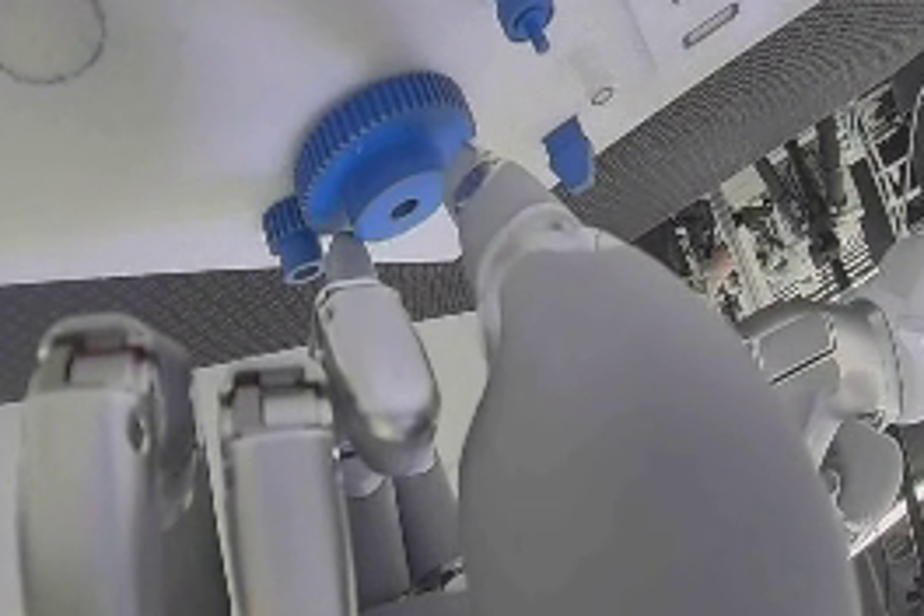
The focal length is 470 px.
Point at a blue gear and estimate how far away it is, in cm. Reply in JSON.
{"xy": [376, 166], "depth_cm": 13.7}
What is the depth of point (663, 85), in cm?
21.9
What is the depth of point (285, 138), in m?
0.130
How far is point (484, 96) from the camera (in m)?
0.162
